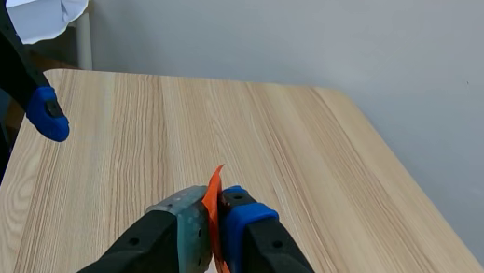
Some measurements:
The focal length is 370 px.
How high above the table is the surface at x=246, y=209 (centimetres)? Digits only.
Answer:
26.9
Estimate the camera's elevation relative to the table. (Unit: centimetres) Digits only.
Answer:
34.4
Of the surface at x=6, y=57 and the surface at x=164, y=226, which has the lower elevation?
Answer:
surface at x=6, y=57
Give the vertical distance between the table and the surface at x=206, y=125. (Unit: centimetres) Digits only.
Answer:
0.0
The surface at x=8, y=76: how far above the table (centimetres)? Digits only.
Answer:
21.8
